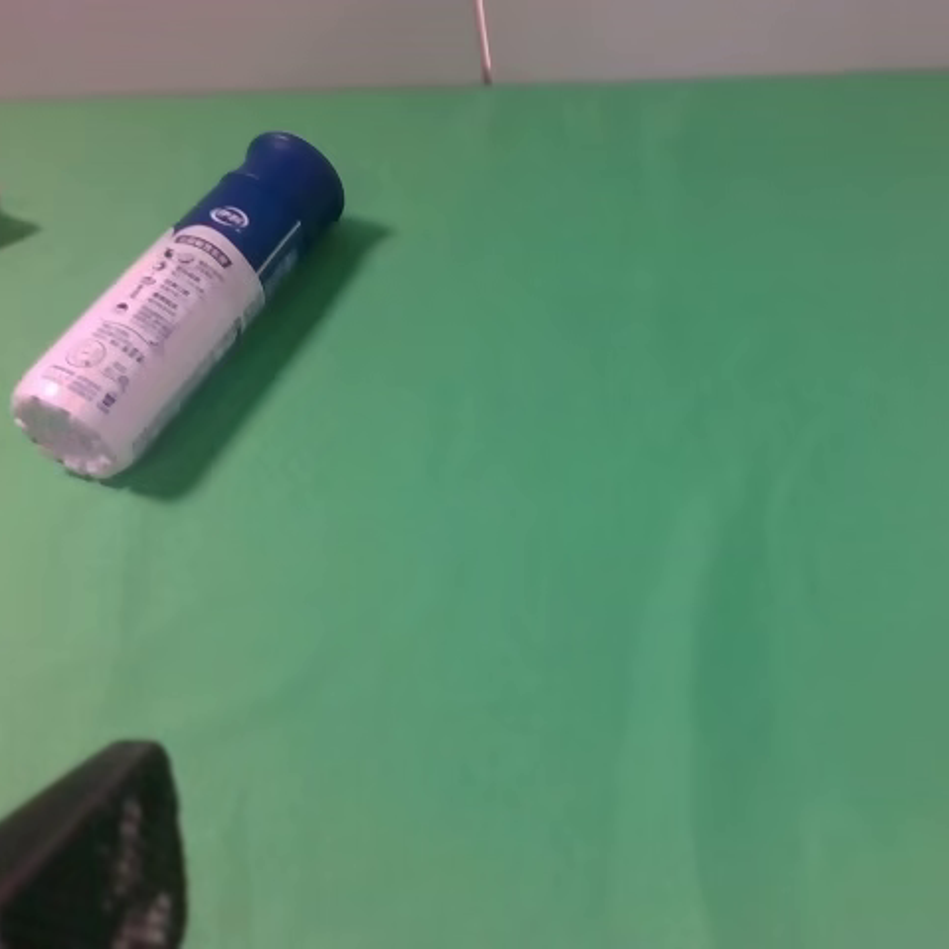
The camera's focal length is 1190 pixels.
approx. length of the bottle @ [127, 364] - 0.175 m
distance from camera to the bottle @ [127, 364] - 0.444 m
